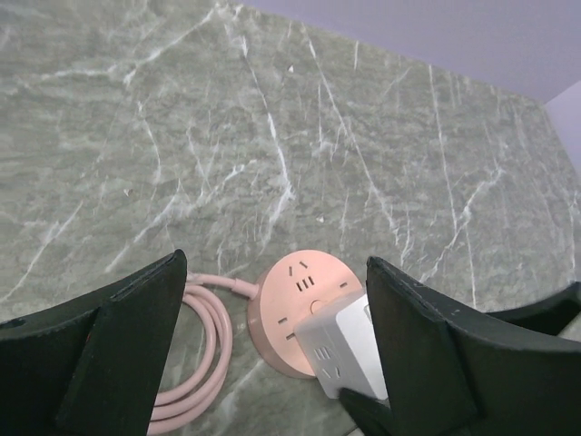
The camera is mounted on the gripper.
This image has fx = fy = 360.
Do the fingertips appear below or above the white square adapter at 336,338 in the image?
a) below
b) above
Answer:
b
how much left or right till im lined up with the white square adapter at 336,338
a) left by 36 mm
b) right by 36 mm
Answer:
b
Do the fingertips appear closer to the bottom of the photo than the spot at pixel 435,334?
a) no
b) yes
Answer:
a
